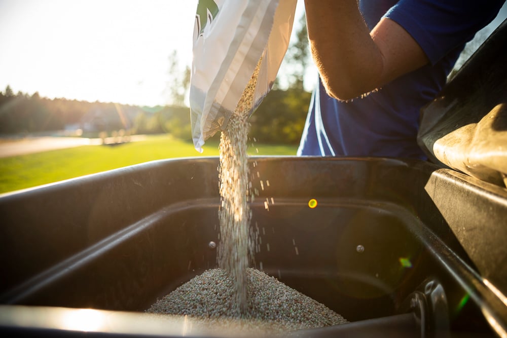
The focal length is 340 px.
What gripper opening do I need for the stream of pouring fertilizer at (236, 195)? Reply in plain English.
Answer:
About 5.1 cm.
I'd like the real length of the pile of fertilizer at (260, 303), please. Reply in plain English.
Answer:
It comes to about 31.4 cm.
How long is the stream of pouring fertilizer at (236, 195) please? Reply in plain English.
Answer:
It measures roughly 42.4 cm.
